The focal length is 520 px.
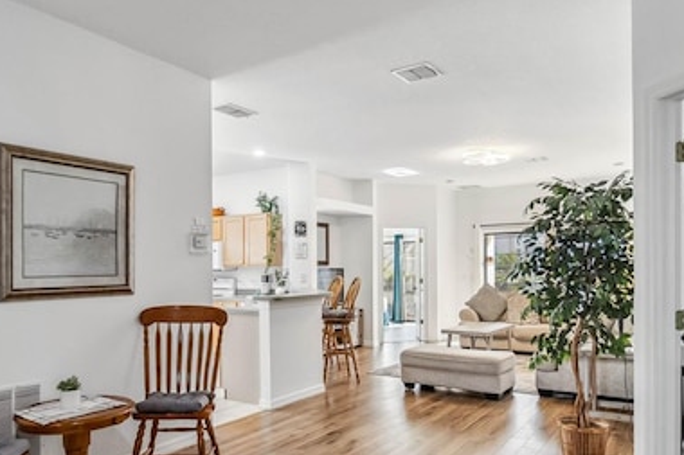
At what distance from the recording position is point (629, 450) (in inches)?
145

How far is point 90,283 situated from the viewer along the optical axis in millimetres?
3191

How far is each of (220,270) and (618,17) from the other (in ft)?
19.6

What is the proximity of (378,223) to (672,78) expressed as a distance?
6842mm

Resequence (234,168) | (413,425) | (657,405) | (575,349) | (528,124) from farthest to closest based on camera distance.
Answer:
(234,168), (528,124), (413,425), (575,349), (657,405)

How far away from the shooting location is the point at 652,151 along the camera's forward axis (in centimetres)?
230

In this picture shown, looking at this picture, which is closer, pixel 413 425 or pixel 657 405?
pixel 657 405

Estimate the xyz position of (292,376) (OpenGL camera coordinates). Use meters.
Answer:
(-0.50, -1.49, -5.06)

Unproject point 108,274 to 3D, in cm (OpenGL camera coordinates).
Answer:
(-149, -31, -331)

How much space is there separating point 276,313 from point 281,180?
9.81 ft

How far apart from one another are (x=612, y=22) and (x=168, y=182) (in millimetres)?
3058

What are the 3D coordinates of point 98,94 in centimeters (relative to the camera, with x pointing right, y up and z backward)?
(-154, 83, -338)

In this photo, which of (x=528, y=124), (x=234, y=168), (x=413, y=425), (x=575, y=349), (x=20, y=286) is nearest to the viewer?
(x=20, y=286)

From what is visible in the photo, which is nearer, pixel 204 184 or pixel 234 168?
pixel 204 184

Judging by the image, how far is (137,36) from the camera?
11.3ft

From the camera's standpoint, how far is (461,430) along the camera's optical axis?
4.11m

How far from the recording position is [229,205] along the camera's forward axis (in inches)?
313

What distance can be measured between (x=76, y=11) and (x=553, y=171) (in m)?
6.91

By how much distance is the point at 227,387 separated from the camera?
5002 mm

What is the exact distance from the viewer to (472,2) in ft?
10.1

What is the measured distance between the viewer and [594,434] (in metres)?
3.27

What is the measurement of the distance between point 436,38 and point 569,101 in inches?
75.8

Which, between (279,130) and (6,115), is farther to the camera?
(279,130)
